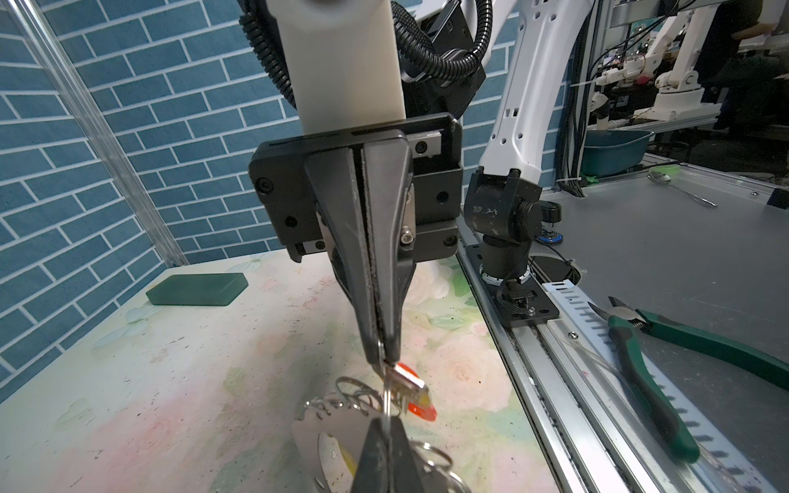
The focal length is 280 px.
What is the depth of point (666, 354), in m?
0.281
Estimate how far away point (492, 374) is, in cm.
30.0
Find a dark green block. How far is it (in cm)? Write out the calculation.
Pixel: (196, 289)
Edge pixels: (146, 291), (245, 289)
Size in pixels = √((245 - 146)² + (291 - 289)²) = 99 px
Physical size ≈ 20.6 cm
Depth = focal length · physical size / size in pixels = 280 · 20.6 / 99 = 58.3 cm
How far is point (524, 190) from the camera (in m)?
0.316
